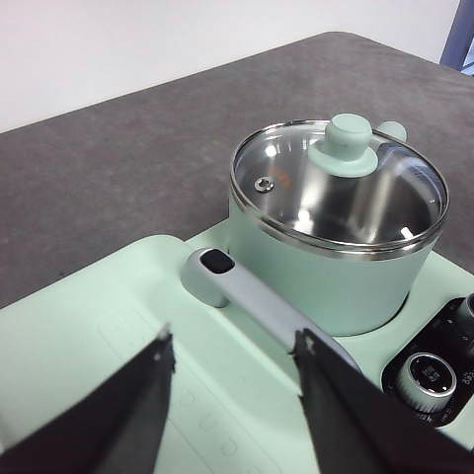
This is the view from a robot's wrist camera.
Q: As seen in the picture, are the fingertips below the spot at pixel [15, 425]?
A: No.
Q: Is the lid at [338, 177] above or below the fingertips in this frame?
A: In the frame, the lid at [338, 177] is above the fingertips.
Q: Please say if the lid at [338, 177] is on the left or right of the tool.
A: Looks like right.
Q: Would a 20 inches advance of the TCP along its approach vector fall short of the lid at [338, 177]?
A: No
